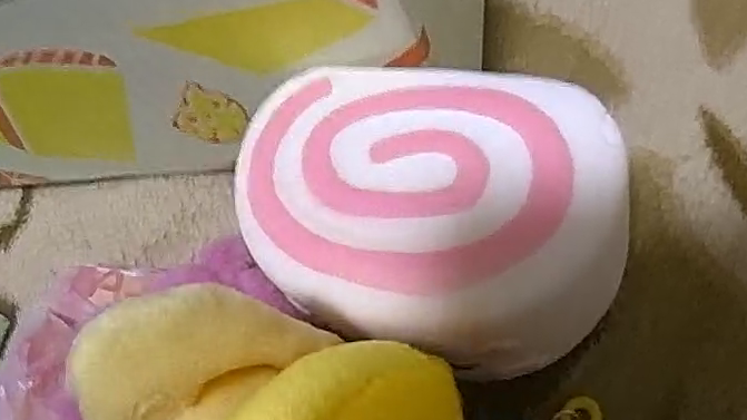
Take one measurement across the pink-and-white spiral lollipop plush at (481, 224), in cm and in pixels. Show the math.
Actual size ≈ 7.6 cm
Edge pixels: (237, 210), (627, 233)
Size in the image = √((627 - 237)² + (233 - 210)²) = 391 px
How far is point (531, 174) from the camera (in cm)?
11.6
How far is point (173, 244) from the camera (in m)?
0.209
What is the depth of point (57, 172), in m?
0.226
